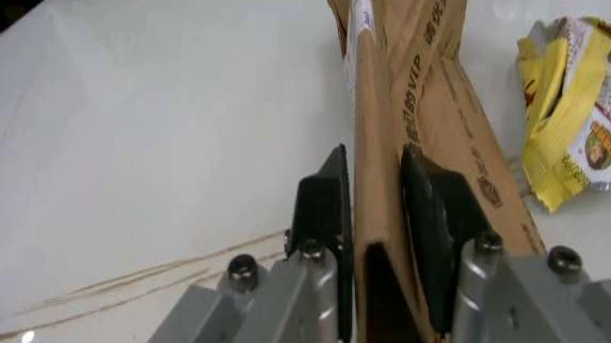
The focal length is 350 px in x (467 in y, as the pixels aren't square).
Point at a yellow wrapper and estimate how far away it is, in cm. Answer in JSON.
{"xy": [581, 124], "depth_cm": 15.2}
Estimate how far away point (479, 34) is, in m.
0.251
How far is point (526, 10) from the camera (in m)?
0.259
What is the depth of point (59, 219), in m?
0.215
